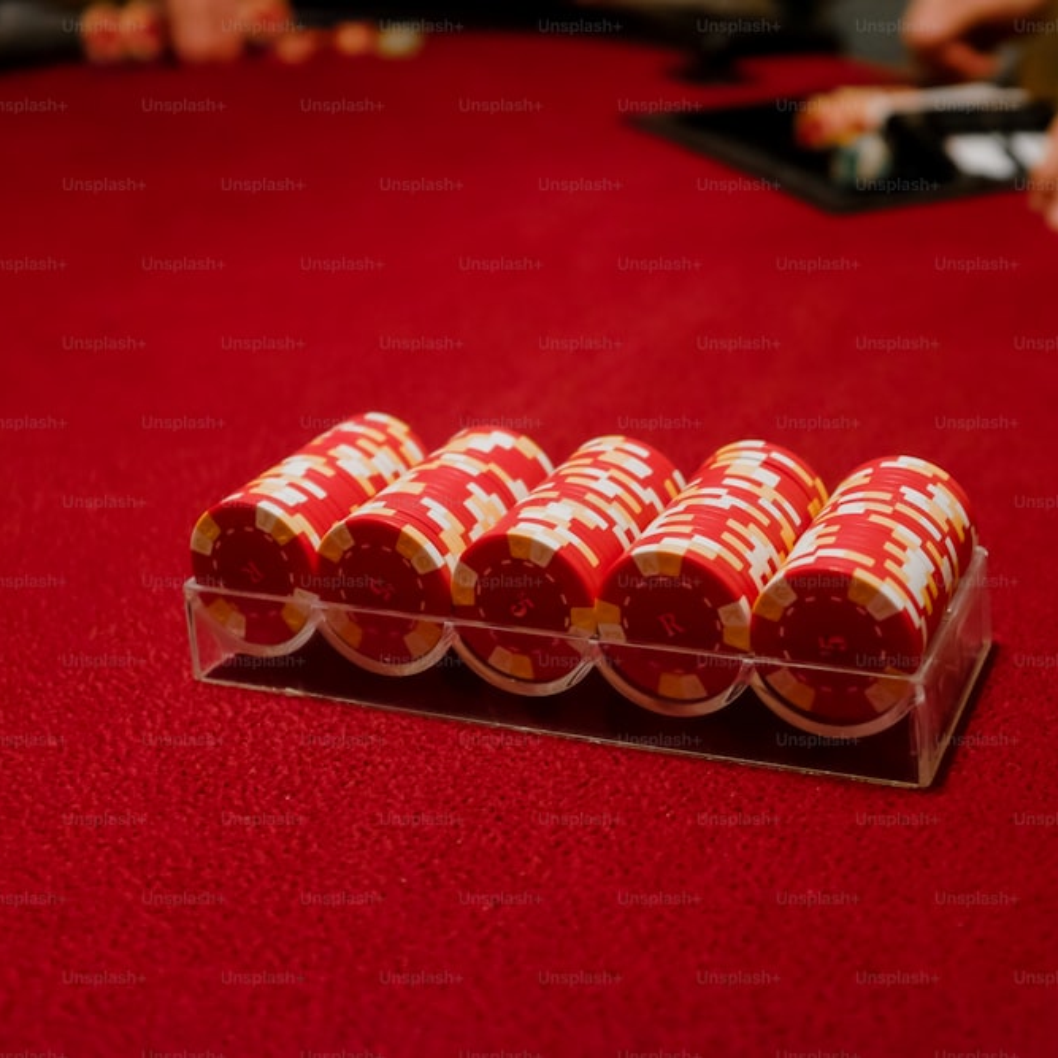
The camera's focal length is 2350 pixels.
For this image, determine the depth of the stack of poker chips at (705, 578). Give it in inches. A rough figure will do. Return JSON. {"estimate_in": 24}
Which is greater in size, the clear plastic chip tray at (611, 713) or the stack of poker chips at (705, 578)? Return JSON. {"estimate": "clear plastic chip tray"}
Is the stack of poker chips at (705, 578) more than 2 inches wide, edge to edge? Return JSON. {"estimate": false}
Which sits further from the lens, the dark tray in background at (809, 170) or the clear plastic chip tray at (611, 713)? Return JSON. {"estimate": "dark tray in background"}
